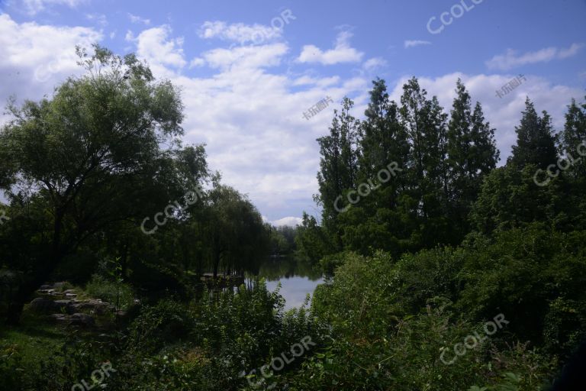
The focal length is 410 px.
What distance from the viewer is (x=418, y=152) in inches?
1094

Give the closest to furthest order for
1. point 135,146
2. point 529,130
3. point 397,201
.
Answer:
point 135,146 → point 397,201 → point 529,130

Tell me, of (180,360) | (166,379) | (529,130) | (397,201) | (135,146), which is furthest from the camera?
(529,130)

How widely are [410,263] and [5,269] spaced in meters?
16.2

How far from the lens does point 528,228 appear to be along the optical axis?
11.2m

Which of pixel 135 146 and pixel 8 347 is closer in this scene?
pixel 8 347

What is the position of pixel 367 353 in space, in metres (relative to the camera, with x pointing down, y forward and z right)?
(1.67, 4.30, 0.79)

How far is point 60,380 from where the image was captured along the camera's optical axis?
4.44 meters

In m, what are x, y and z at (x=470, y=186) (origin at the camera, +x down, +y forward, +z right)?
(-0.59, 27.16, 11.84)

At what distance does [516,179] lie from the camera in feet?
67.5

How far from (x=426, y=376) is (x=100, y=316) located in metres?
14.9

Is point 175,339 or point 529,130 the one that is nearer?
point 175,339

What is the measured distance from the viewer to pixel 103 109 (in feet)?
51.6

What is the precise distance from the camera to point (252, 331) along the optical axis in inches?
244

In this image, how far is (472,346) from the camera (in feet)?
13.8

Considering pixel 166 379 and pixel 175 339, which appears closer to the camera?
pixel 166 379

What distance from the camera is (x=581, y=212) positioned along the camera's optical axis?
64.3 feet

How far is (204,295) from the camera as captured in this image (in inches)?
323

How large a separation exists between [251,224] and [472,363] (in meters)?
29.3

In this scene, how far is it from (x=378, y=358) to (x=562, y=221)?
59.0 feet

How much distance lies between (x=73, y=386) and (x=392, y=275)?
29.8 feet

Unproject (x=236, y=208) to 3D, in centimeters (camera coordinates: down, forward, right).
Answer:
(100, 3225, -445)

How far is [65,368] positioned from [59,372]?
25.7 inches
